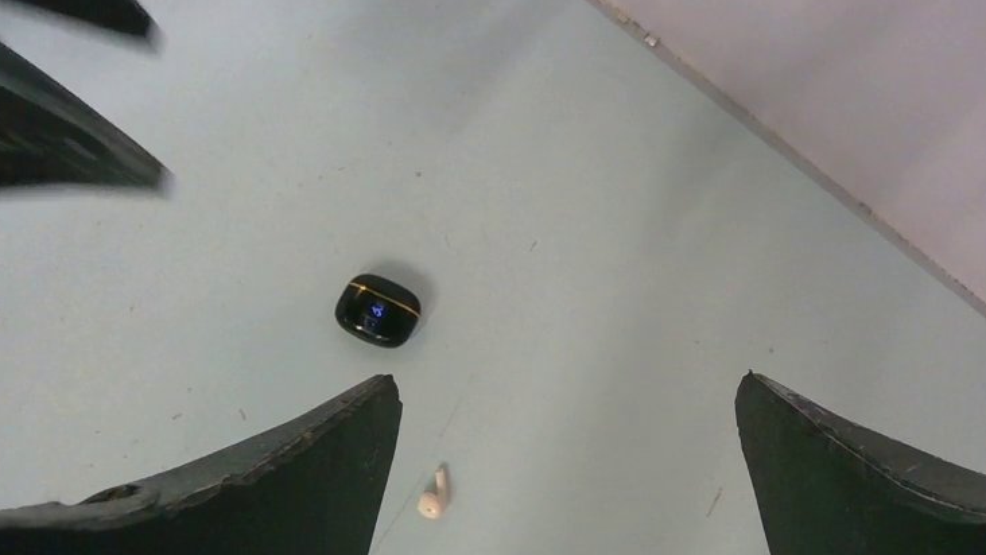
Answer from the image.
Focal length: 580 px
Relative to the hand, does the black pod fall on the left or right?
left
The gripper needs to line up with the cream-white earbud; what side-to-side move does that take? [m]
left 0.087m
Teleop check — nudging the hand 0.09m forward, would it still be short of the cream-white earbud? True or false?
false
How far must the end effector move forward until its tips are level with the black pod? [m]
0.172m
